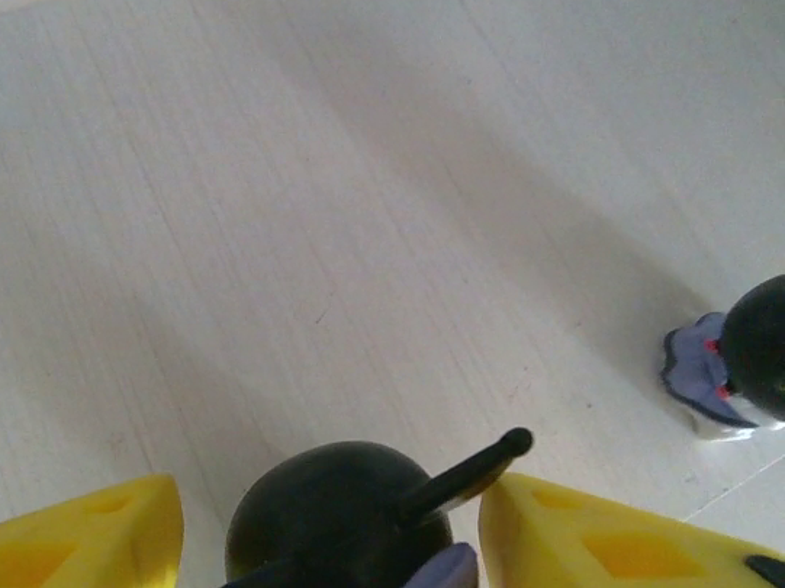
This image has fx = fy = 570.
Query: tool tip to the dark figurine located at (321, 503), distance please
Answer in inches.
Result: 0.4
